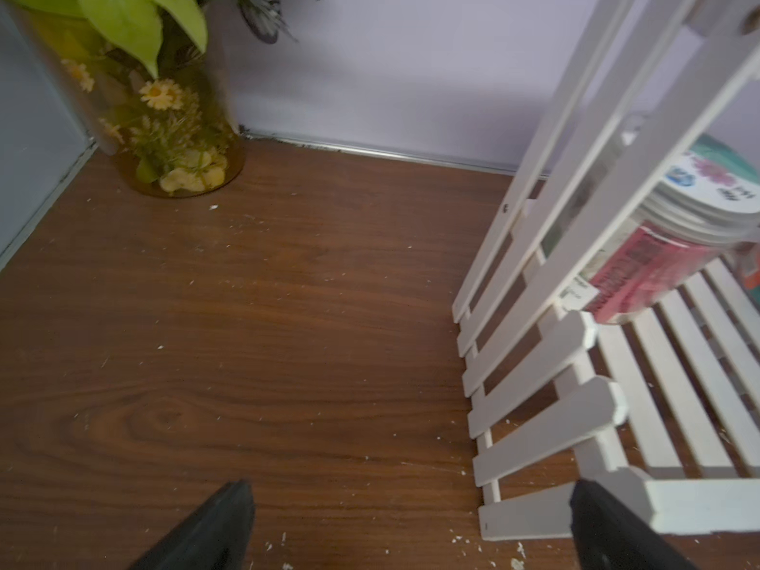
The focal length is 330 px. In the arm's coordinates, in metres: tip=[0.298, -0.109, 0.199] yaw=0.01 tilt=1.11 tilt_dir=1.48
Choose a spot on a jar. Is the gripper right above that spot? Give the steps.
Jar: at (708, 202)
Going straight down, the gripper lands at: (354, 531)
Error right in the image ≈ 0.132 m
Error up in the image ≈ 0.104 m
Image right, in the arm's axes = (cos(yaw), sin(yaw)) = (cos(0.01), sin(0.01)) = (1.000, 0.010)
Image up, in the arm's axes = (-sin(yaw), cos(yaw)) = (-0.010, 1.000)
Move = error right · image right + error up · image up = 0.132 · (1.000, 0.010) + 0.104 · (-0.010, 1.000) = (0.131, 0.105) m
New position = tip + move = (0.298, -0.109) + (0.131, 0.105) = (0.429, -0.004) m
Length of the move = √(0.131² + 0.105²) = 0.168 m
Lined up (within 0.02 m)? 0.168 ≥ 0.02, so no
